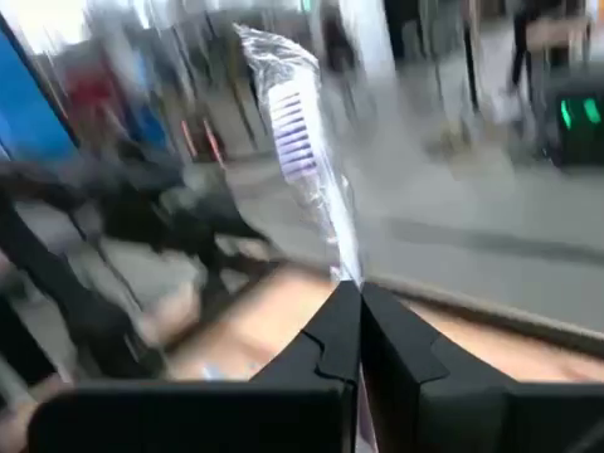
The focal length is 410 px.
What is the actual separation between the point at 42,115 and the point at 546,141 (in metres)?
3.09

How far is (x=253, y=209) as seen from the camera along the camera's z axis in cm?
347.8

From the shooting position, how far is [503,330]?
0.58 m

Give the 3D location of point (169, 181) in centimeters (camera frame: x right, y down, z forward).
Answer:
(-13.9, -4.7, 43.5)

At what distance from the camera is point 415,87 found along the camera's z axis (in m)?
5.17

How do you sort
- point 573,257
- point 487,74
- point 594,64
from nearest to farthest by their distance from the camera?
point 573,257 < point 594,64 < point 487,74

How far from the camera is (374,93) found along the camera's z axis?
5457 millimetres

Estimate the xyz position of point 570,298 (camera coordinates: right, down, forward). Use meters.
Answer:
(1.162, 0.313, 1.701)

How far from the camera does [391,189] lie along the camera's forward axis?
10.106 ft

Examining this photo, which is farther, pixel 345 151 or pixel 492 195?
pixel 345 151

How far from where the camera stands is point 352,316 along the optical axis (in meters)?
0.08

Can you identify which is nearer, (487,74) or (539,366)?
(539,366)

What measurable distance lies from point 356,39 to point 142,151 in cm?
526.0

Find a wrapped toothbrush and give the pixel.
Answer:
[293,139]

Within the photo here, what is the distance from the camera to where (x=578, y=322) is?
1.59 meters

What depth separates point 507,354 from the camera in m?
0.54

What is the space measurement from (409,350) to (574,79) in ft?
10.15

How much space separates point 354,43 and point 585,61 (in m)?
2.98
